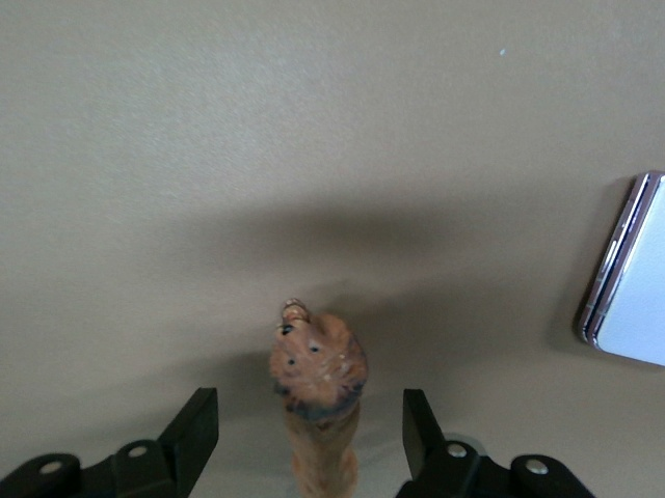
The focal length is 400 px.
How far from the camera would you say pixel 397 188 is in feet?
0.597

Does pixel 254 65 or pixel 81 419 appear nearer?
pixel 254 65

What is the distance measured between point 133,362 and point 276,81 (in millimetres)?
145

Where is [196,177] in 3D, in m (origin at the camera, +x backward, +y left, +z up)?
(-0.174, 0.060, 0.033)

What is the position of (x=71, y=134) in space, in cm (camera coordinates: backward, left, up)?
(-16.7, 11.0, 5.0)

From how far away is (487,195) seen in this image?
0.609 ft

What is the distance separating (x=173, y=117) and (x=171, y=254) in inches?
2.33

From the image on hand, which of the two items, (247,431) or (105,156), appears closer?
(105,156)

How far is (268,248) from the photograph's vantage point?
0.183 metres

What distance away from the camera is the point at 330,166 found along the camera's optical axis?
0.583ft

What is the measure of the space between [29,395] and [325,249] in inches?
6.16

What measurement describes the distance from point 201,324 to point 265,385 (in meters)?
0.044

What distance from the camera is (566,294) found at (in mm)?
199

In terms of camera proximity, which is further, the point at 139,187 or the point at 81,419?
the point at 81,419

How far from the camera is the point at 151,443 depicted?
0.376ft

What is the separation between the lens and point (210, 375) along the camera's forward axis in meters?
0.194

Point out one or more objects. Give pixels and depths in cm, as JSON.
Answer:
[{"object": "lion statue", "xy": [317, 400], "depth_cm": 12.5}]

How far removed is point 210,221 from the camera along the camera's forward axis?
0.178 m
